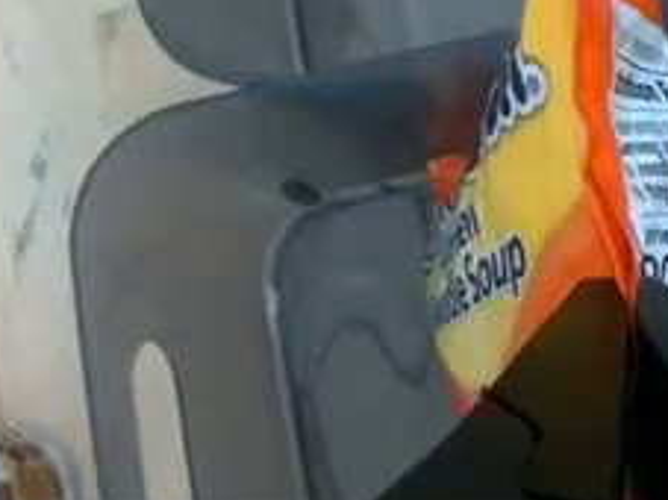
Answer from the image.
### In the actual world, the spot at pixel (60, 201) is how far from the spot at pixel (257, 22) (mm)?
78 millimeters

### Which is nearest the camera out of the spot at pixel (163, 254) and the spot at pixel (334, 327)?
the spot at pixel (163, 254)

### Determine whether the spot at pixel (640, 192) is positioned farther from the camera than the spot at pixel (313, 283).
nope

